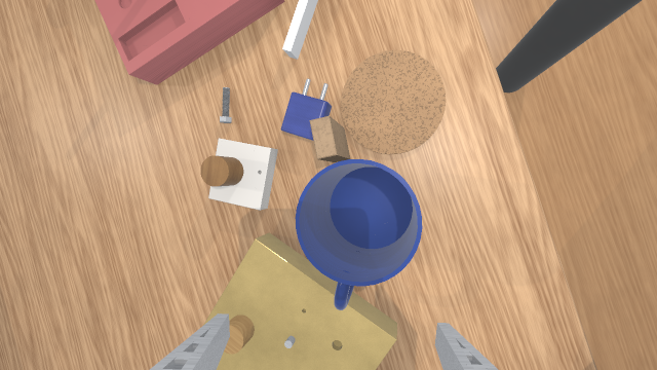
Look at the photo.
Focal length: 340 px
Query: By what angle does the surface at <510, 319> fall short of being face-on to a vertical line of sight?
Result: 0 deg
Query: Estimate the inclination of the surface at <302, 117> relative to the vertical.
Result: 90 deg
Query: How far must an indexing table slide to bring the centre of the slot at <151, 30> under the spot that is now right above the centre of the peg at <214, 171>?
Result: 6 inches
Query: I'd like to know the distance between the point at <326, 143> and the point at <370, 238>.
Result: 5 inches
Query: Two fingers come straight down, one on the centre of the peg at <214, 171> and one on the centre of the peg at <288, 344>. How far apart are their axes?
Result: 7 inches
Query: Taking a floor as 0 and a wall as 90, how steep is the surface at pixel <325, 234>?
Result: 90 deg
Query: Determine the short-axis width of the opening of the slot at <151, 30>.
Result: 1 inch
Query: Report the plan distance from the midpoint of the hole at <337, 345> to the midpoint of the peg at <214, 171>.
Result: 8 inches
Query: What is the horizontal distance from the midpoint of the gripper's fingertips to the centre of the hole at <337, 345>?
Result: 4 inches
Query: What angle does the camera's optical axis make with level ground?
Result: 78 deg
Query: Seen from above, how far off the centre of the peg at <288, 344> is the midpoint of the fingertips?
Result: 5 inches
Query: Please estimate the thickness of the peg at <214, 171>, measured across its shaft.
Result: 1 inch
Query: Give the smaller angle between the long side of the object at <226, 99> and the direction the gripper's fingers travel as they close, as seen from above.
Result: 89 deg
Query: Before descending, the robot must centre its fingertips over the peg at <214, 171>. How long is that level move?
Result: 6 inches
